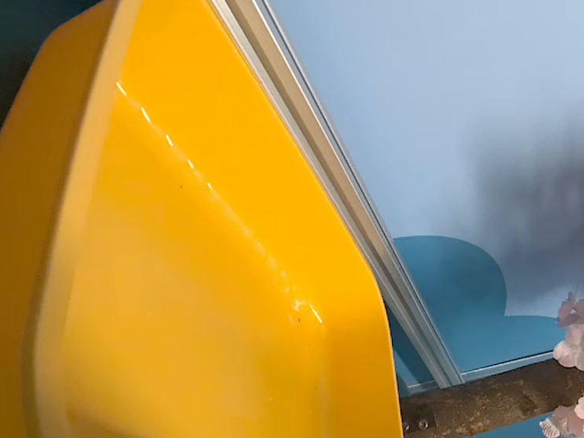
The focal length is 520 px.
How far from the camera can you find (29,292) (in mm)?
145

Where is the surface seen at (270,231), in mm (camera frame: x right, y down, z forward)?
(-13, 11, 399)

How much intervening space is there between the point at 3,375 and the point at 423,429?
454 mm

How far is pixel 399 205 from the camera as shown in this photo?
50.2 cm

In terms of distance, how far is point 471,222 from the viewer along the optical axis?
52.6cm

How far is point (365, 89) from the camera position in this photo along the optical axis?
1.316ft

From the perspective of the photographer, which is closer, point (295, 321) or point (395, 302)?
point (295, 321)

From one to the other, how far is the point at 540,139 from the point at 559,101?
0.04m

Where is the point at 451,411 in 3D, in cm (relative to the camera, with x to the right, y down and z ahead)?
(16.3, 18.3, 50.2)

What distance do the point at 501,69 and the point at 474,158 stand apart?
0.09m

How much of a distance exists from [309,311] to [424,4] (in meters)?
0.25

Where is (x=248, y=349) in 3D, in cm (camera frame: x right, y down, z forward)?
(-2.6, 8.3, 35.6)

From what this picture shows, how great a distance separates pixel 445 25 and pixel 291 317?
23.8 cm

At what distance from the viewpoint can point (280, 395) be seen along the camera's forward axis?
1.237 feet

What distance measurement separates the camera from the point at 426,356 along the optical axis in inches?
24.36

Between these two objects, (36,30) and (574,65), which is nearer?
(36,30)

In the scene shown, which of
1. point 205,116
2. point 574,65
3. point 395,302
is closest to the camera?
point 205,116

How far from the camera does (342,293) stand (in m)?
0.46

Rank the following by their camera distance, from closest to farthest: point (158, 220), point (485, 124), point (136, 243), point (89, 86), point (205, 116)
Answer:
point (89, 86)
point (136, 243)
point (158, 220)
point (205, 116)
point (485, 124)

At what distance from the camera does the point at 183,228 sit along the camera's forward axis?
0.32 meters

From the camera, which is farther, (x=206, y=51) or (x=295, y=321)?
(x=295, y=321)

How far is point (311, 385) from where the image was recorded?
425mm

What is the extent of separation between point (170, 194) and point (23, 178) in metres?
0.14
